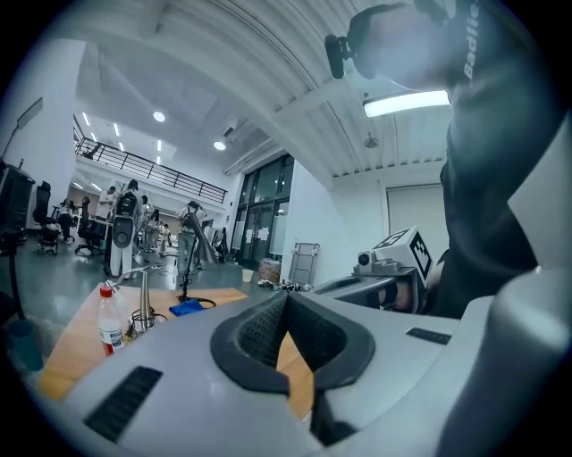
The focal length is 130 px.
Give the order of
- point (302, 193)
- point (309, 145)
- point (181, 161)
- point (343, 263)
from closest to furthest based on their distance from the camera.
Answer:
point (309, 145), point (343, 263), point (302, 193), point (181, 161)

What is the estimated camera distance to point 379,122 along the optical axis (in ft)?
4.321

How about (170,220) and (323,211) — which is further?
(170,220)

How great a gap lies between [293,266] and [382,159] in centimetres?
292.3

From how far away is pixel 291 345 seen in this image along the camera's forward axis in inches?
17.77

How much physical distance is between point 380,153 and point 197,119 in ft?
17.202

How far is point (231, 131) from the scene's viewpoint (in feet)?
12.698

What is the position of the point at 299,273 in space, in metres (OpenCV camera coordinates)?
(0.309, 1.053, 2.945)

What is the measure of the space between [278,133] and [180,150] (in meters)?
5.369

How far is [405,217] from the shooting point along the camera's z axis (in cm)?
209.9

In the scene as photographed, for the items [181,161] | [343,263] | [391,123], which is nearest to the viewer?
[391,123]

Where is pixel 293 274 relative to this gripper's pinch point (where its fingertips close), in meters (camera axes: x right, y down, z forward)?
(0.165, 1.052, 2.926)

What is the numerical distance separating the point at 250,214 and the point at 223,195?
1965mm

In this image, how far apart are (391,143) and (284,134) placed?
1674 mm

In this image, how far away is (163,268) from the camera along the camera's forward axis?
2.323 m

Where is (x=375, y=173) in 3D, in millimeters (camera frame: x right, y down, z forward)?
(1827, -1096, 2352)

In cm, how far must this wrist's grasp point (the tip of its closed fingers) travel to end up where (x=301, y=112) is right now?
204.0

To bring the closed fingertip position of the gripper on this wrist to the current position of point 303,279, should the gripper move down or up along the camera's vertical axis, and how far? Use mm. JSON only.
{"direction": "down", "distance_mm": 1108}

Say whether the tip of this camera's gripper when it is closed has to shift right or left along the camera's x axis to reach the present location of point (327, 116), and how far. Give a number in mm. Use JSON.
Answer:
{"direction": "right", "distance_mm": 540}

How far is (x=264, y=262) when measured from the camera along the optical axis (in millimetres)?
3633

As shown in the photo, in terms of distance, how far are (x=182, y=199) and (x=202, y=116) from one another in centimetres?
319.2

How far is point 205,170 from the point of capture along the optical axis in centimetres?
521.3

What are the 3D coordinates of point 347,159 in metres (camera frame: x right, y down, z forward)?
(1.147, -1.279, 2.255)

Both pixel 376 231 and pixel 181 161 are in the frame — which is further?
pixel 181 161

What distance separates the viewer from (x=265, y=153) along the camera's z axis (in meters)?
4.735

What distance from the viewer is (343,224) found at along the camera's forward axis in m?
2.667
